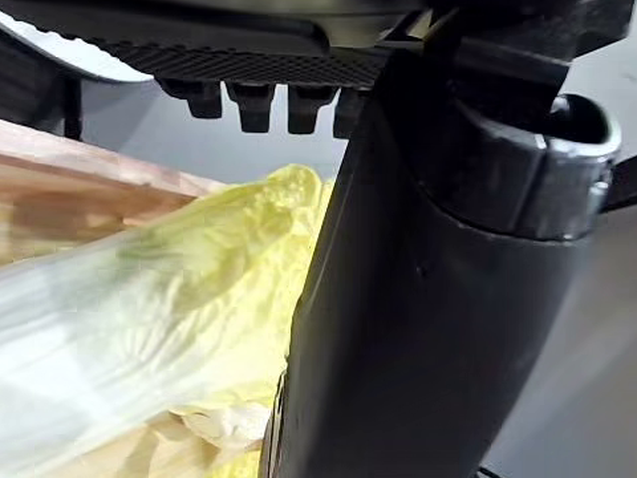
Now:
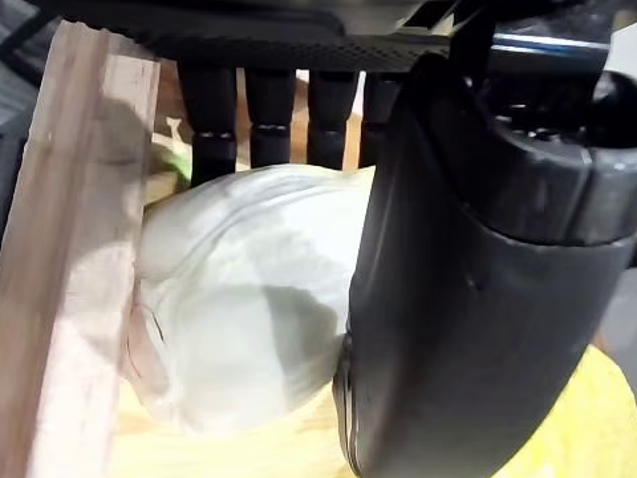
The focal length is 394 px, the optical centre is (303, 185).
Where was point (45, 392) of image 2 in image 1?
out of view
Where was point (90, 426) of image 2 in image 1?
out of view
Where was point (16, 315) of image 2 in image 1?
out of view
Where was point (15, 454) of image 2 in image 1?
out of view
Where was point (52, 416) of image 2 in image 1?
out of view
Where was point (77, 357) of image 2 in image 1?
out of view
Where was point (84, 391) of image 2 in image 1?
out of view
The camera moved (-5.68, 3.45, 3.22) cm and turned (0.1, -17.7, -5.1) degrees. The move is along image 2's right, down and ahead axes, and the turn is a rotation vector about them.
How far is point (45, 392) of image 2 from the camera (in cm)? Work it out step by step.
Match in image 1: out of view, so can't triangulate
Depth by eye ~ 8.5 cm
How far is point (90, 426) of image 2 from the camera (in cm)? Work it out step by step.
Match in image 1: out of view, so can't triangulate
Depth by eye ~ 9.0 cm
